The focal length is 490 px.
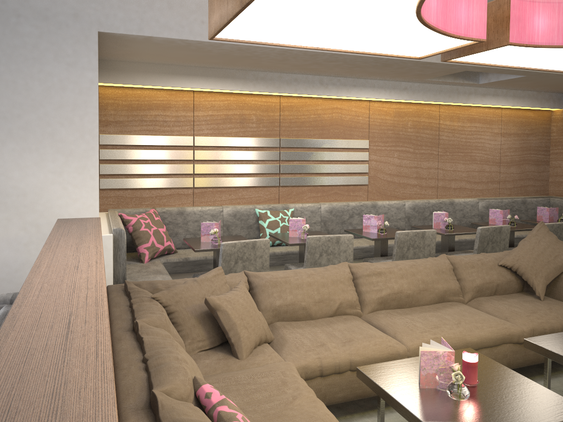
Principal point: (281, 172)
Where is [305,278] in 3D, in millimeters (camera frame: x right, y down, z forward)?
(147, 639, 2927)

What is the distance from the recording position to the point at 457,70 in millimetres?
4600

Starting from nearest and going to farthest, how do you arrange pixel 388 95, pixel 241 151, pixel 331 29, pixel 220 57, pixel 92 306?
pixel 92 306 < pixel 331 29 < pixel 220 57 < pixel 241 151 < pixel 388 95

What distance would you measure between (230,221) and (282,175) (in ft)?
2.53

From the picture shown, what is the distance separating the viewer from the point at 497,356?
2.79 meters

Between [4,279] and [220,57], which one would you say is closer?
[4,279]

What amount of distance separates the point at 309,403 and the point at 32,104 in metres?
2.47

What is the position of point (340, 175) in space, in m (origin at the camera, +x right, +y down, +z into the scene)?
(0.65, 0.02, 5.37)

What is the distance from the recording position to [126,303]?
2.43 metres

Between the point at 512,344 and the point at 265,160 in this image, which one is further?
the point at 265,160

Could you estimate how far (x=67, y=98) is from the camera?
318cm

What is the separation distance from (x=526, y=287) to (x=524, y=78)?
251 cm

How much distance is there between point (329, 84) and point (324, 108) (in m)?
0.30

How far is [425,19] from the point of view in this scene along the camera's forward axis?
1864 millimetres

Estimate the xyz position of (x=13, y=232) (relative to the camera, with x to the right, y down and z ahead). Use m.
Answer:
(-1.71, 0.38, 3.10)

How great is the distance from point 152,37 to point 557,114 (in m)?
5.42

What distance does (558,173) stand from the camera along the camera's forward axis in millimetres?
6371

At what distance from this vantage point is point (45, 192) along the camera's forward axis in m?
3.15

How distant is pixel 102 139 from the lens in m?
4.45

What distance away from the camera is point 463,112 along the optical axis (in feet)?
19.5

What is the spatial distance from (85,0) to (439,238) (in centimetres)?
412

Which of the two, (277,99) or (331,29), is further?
(277,99)

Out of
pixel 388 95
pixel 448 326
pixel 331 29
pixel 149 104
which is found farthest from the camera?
pixel 388 95
